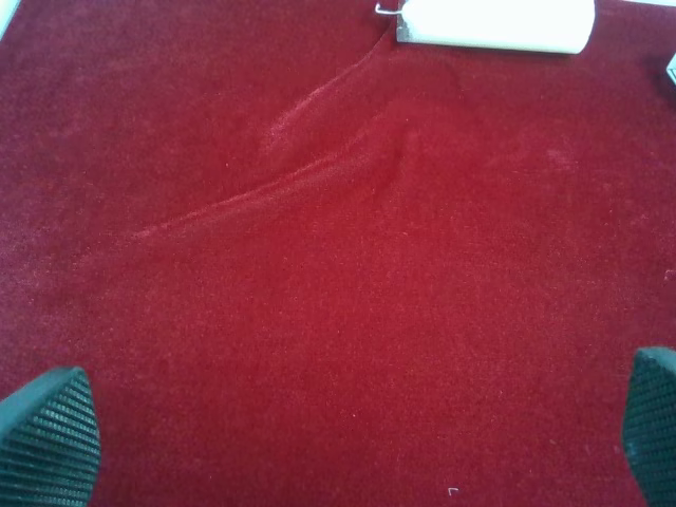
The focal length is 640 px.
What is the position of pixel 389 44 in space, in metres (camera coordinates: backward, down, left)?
(-0.546, -0.177, -0.040)

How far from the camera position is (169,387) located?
0.367m

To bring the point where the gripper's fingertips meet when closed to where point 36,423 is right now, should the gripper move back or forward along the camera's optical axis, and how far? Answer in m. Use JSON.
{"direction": "back", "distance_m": 0.021}

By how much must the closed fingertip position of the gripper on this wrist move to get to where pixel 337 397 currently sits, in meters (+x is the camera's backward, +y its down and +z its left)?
(-0.251, 0.055, 0.006)

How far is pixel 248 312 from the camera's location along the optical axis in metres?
0.397

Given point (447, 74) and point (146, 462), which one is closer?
point (146, 462)

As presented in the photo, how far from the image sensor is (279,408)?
36.5 centimetres

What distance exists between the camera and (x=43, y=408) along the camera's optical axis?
101 millimetres

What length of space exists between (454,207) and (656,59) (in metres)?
0.261

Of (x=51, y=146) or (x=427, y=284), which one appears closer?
(x=427, y=284)

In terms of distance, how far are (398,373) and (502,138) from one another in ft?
0.707

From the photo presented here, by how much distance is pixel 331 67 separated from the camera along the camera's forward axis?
0.525 meters

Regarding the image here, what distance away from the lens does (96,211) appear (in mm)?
429

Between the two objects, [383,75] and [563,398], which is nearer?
[563,398]

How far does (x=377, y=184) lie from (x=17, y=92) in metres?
0.275

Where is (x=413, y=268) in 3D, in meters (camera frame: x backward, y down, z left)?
(-0.425, 0.009, -0.048)

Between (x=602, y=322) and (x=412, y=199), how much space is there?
149mm

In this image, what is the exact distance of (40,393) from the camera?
0.104m

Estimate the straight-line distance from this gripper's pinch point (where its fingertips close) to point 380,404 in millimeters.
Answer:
259

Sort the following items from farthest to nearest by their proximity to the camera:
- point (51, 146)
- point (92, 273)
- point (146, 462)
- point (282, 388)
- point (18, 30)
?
point (18, 30), point (51, 146), point (92, 273), point (282, 388), point (146, 462)

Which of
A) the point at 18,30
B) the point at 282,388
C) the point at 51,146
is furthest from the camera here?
the point at 18,30

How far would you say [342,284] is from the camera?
0.414 meters

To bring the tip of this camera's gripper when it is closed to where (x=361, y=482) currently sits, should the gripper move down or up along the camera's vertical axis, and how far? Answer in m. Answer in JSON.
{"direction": "down", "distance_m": 0.094}

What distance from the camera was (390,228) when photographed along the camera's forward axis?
0.441 m

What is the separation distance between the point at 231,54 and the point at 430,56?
0.164 m

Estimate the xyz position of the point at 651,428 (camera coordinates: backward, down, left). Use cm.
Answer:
(-11.1, 3.0, -5.3)

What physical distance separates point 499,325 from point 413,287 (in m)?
0.058
